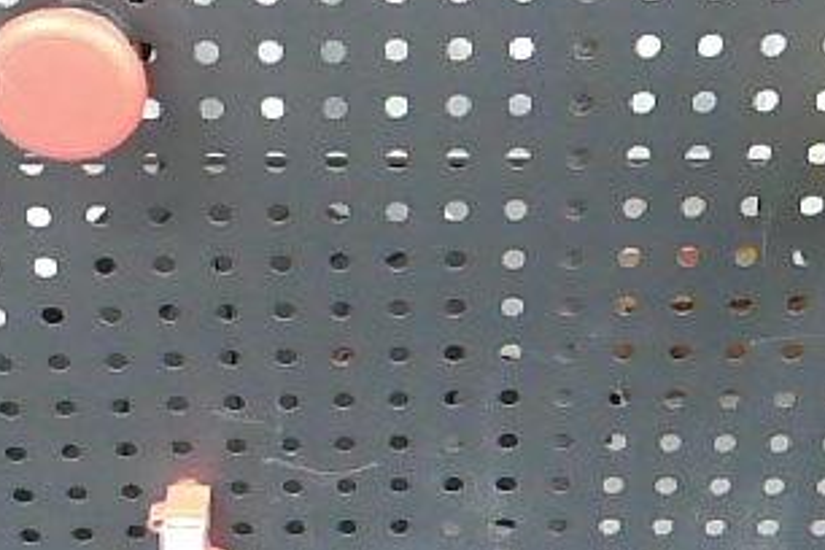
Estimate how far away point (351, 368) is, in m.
0.38
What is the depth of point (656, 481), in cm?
39.4
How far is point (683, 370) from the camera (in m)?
0.38
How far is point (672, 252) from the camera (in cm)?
36.0
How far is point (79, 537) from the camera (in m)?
0.40
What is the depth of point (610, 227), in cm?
35.7
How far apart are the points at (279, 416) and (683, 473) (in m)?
0.12
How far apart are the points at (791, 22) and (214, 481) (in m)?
0.21
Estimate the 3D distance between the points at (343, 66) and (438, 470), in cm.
13.3
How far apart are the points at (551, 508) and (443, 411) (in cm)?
4.9
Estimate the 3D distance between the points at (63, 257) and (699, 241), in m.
0.17
